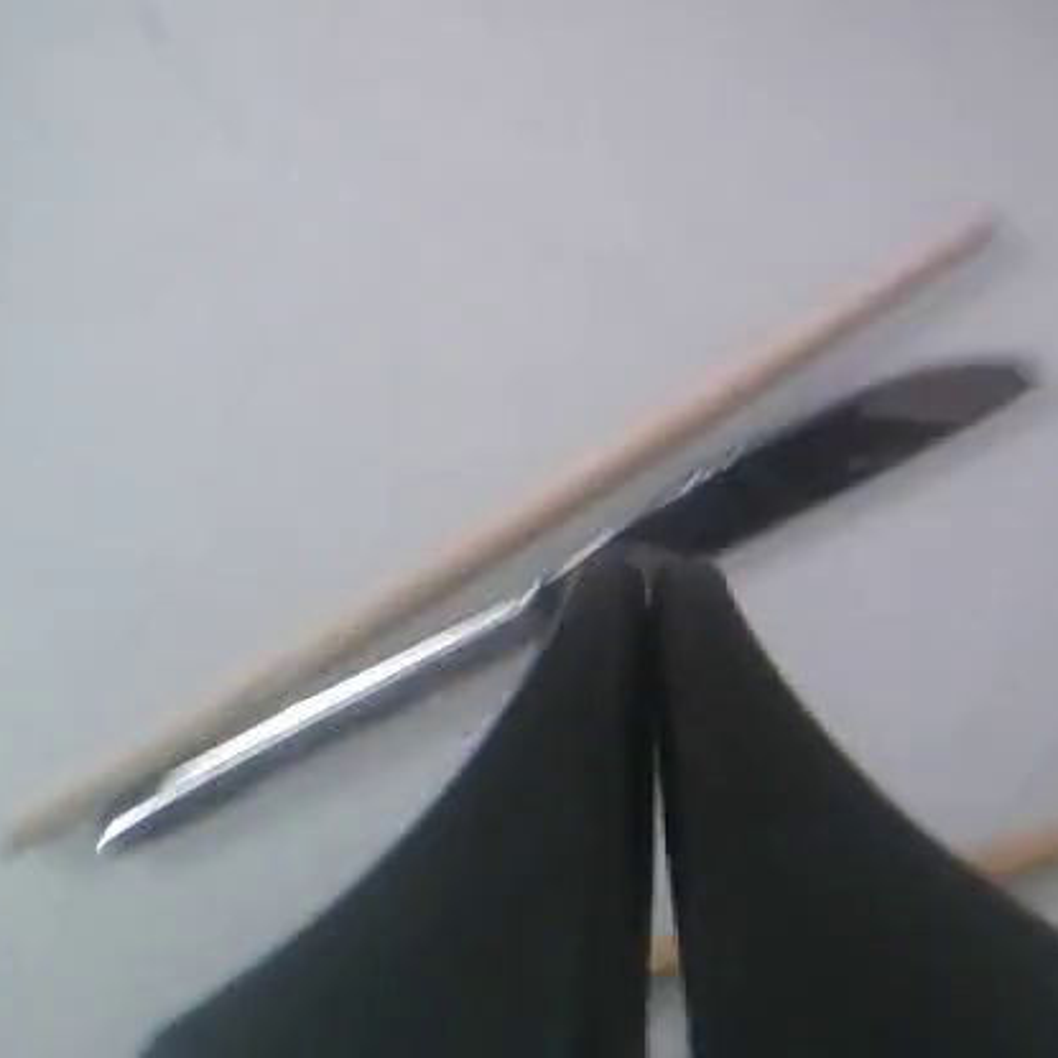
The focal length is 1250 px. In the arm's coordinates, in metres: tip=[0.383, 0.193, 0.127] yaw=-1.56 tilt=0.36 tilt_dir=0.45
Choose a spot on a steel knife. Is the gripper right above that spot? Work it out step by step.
Steel knife: pixel (817, 467)
Where the gripper would land: (720, 543)
Gap right in the picture ≈ 0.018 m
Gap up in the picture ≈ 0.016 m
Picture right, in the arm's axes = (cos(yaw), sin(yaw)) = (cos(-1.56), sin(-1.56)) = (0.011, -1.000)
Picture up, in the arm's axes = (-sin(yaw), cos(yaw)) = (1.000, 0.011)
Move = gap right * picture right + gap up * picture up = 0.018 * (0.011, -1.000) + 0.016 * (1.000, 0.011) = (0.016, -0.018) m
Goal = tip + move = (0.383, 0.193) + (0.016, -0.018) = (0.399, 0.175) m
Length of the move = sqrt(0.016^2 + (-0.018)^2) = 0.024 m
Lined up (within 0.02 m)? 0.024 >= 0.02, so no
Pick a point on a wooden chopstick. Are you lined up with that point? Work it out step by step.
Wooden chopstick: pixel (523, 516)
Where the gripper would land: (720, 543)
Gap right in the picture ≈ -0.039 m
Gap up in the picture ≈ 0.004 m
Picture right, in the arm's axes = (cos(yaw), sin(yaw)) = (cos(-1.56), sin(-1.56)) = (0.011, -1.000)
Picture up, in the arm's axes = (-sin(yaw), cos(yaw)) = (1.000, 0.011)
Move = gap right * picture right + gap up * picture up = -0.039 * (0.011, -1.000) + 0.004 * (1.000, 0.011) = (0.004, 0.039) m
Goal = tip + move = (0.383, 0.193) + (0.004, 0.039) = (0.387, 0.232) m
Length of the move = sqrt(0.004^2 + 0.039^2) = 0.039 m
Lined up (within 0.02 m)? 0.039 >= 0.02, so no
